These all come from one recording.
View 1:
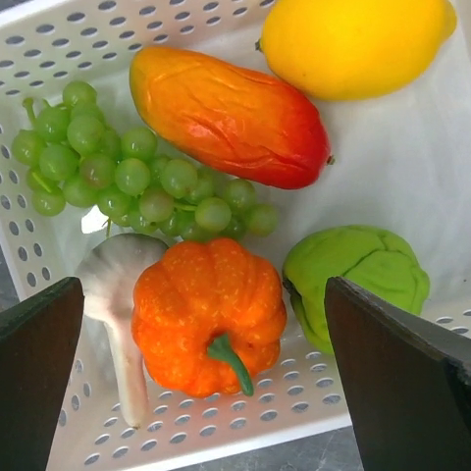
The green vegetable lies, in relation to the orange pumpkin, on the right side of it in the image.
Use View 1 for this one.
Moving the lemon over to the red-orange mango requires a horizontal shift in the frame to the left.
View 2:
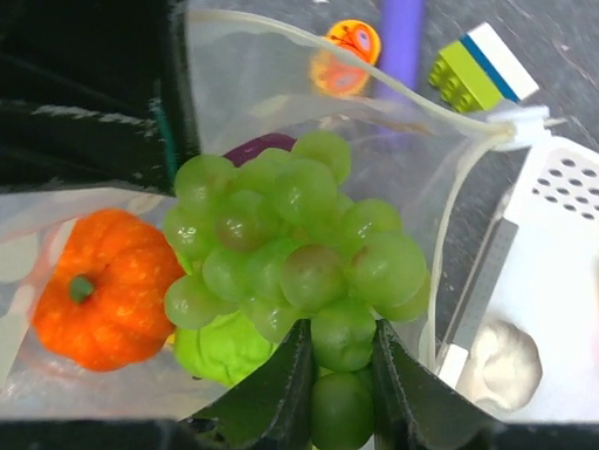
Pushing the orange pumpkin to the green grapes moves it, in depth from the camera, closer
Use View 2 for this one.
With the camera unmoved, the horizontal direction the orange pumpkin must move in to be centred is right.
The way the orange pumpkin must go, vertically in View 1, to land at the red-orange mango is up.
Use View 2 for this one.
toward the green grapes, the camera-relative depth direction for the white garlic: closer
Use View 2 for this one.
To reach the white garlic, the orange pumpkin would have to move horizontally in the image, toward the right.
